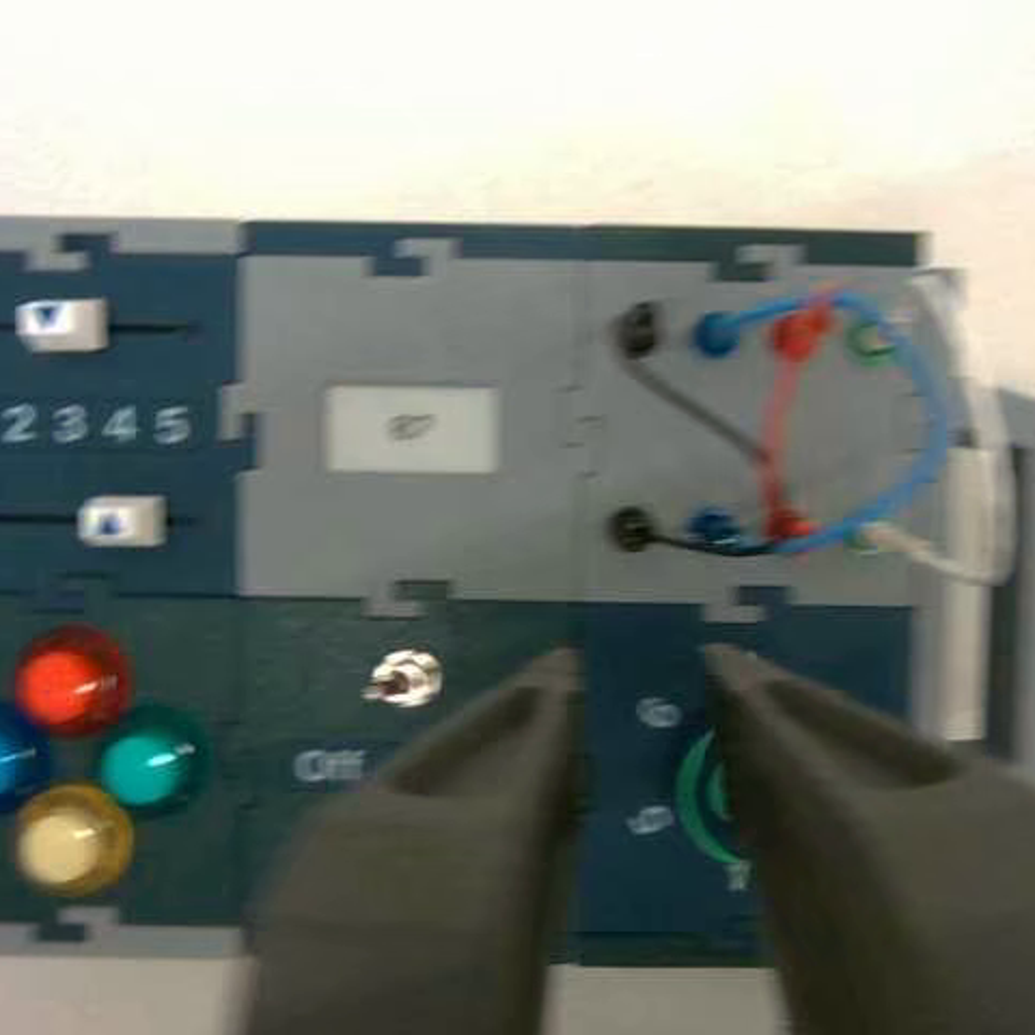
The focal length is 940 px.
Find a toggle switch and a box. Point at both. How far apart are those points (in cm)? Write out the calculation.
Toggle switch: pixel (406, 682), depth ≈ 25.3 cm
Box: pixel (406, 324), depth ≈ 24.8 cm
Gap in the image plane ≈ 9.6 cm
Depth gap = 25.3 - 24.8 = 0.5 cm
Distance = √(gap in the image plane² + depth gap²) = √(9.6² + 0.5²) = 9.6 cm
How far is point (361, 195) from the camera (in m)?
0.351
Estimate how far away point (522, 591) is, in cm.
25.1
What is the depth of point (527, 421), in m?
0.250
